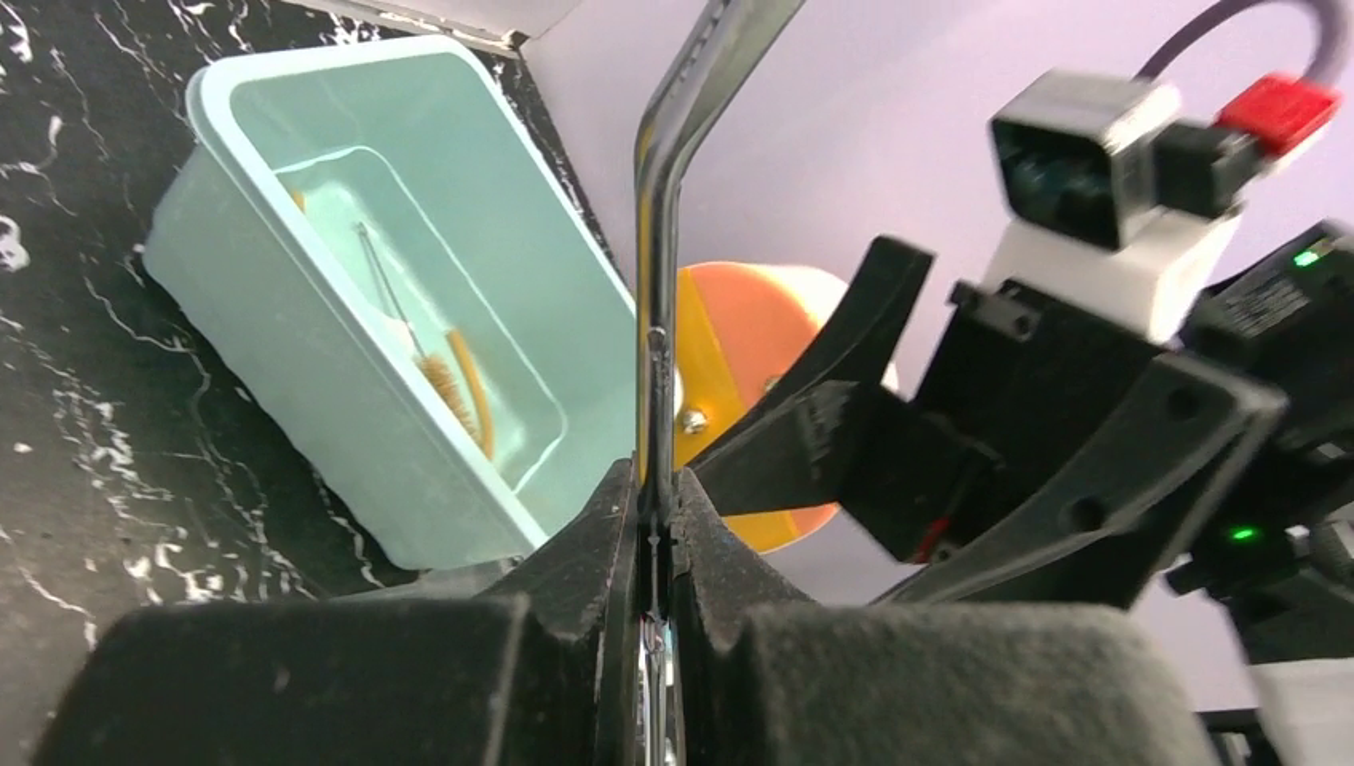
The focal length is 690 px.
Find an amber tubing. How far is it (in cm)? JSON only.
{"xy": [476, 388], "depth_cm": 53.8}
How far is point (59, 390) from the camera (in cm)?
32.8
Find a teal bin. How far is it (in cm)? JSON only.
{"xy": [289, 342], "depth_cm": 34.5}
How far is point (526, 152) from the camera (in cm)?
46.1
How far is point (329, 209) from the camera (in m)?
0.48
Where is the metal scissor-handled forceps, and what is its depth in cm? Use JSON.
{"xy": [658, 288], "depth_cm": 10.7}
